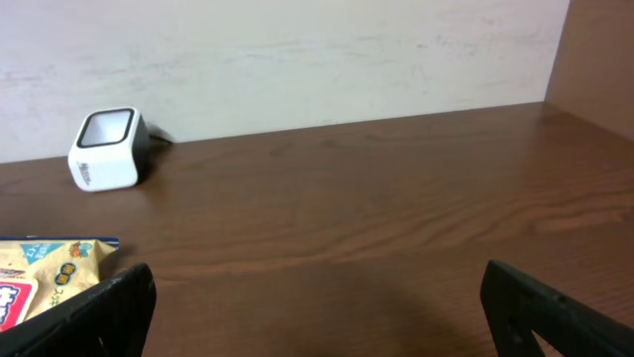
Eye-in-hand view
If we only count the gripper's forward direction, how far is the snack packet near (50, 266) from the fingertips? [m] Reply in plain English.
The forward offset of the snack packet near (50, 266) from the gripper's fingertips along the tool axis is 0.150 metres.
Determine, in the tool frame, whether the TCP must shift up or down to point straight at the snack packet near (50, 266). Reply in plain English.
In the gripper frame, the vertical direction toward the snack packet near (50, 266) is down.
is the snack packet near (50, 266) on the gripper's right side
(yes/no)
no
